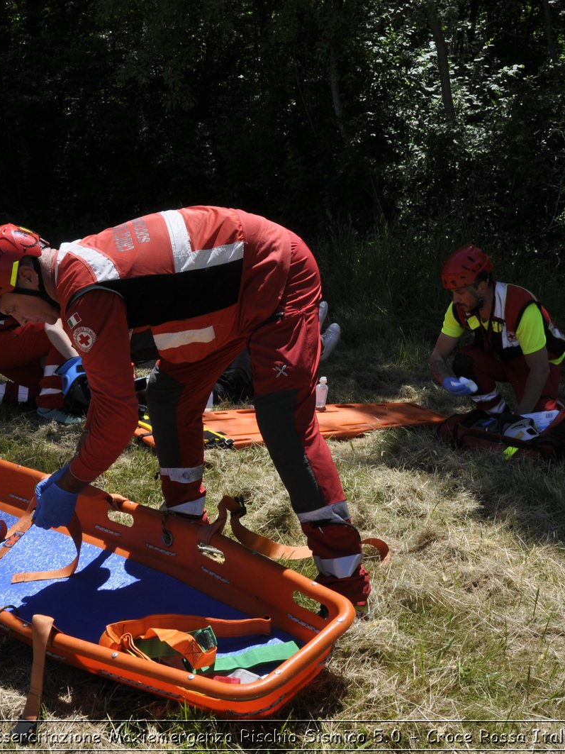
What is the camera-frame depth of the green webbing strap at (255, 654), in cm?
291.2
